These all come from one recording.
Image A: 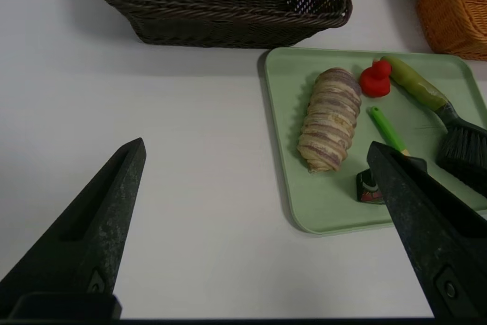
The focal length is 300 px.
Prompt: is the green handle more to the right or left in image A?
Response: Right.

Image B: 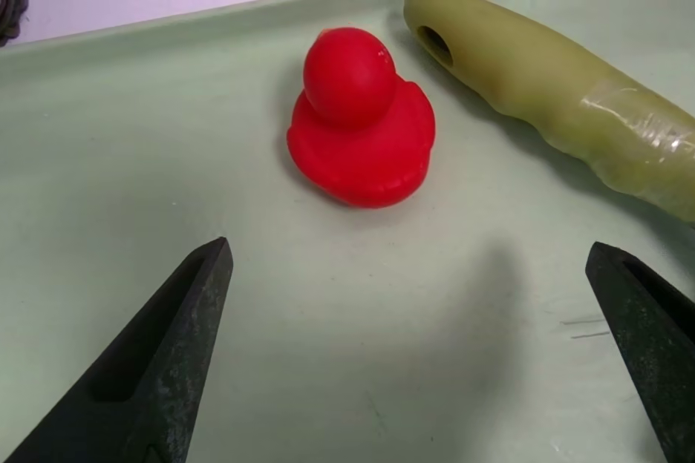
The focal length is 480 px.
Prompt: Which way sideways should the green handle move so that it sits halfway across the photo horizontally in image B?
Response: Left.

